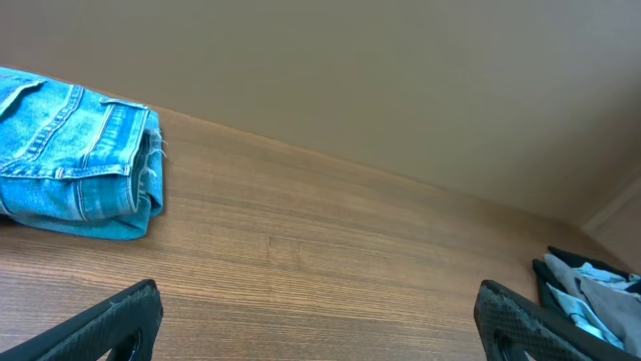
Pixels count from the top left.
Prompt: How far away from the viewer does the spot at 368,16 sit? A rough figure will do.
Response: 53 cm

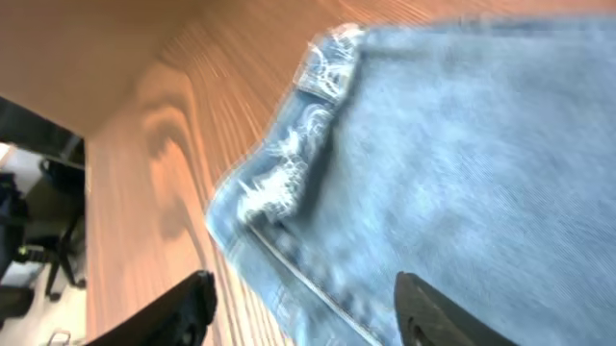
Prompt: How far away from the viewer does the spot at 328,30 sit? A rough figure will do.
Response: 28 cm

